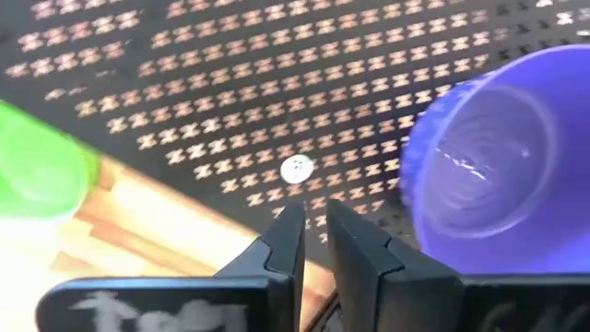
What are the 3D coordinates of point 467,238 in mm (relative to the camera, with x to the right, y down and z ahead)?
(101, 42, 171)

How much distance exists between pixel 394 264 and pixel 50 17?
17.5cm

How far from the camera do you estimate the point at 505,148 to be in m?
0.161

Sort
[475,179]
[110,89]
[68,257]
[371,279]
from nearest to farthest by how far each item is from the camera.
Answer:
[371,279]
[110,89]
[475,179]
[68,257]

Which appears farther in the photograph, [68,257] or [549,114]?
[68,257]

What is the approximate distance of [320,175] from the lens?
0.168 metres

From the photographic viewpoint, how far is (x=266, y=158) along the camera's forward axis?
16.3 centimetres

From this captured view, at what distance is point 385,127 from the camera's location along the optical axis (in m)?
0.164

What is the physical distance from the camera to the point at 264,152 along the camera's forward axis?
0.162 m

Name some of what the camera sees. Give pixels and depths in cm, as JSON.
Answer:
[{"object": "glossy purple mini bowl", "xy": [502, 148], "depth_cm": 16.1}, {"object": "black perforated metal shelf", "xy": [231, 84], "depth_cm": 15.1}]

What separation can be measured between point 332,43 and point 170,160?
103 mm

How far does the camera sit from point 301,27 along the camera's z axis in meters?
0.146

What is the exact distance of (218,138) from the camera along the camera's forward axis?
158 mm

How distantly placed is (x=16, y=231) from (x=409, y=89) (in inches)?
15.96

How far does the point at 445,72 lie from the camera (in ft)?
0.519

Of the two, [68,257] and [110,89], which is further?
[68,257]

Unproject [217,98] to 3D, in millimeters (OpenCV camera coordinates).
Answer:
(-38, -34, 152)

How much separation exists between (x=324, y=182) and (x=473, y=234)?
0.301ft
